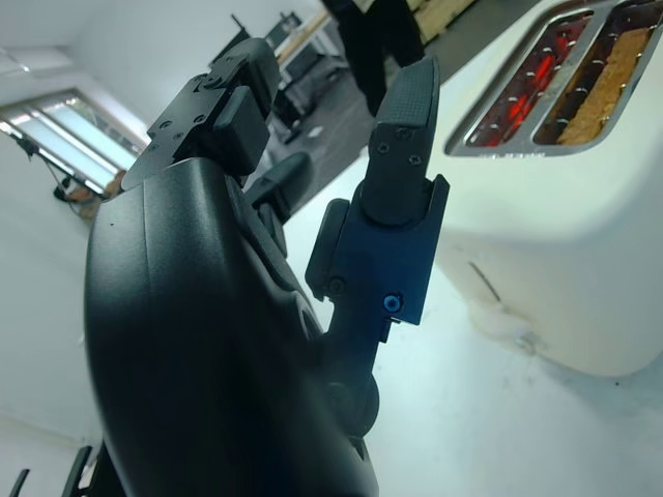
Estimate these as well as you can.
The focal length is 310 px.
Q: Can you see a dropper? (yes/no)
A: no
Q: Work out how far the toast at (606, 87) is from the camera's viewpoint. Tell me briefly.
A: About 0.167 m.
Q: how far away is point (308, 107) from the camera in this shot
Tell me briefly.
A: Roughly 3.532 m.
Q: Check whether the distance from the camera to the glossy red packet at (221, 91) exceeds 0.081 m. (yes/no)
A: This photo doesn't show any glossy red packet.
